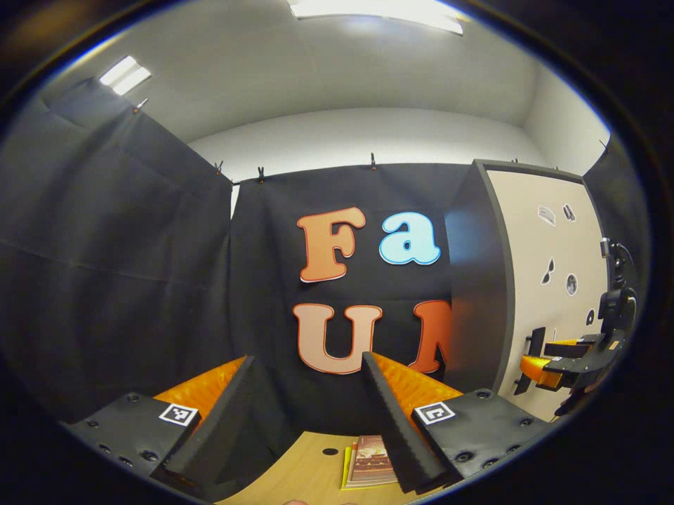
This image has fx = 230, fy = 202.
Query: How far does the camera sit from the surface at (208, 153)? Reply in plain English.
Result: Looking through the camera, the surface at (208, 153) is about 79.9 inches away.
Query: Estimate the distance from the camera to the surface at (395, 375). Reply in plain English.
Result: The range from the camera to the surface at (395, 375) is 4.4 inches.
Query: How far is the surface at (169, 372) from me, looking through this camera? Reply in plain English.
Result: The camera sees the surface at (169, 372) at a depth of 18.0 inches.
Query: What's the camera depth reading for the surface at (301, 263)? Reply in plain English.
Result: Along the camera's viewing axis, the surface at (301, 263) is 34.2 inches out.
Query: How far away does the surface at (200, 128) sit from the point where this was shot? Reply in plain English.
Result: Relative to the camera, the surface at (200, 128) sits at a depth of 81.4 inches.
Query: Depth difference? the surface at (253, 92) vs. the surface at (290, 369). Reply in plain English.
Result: The depth of the surface at (253, 92) minus the depth of the surface at (290, 369) comes out to 34.5 inches.
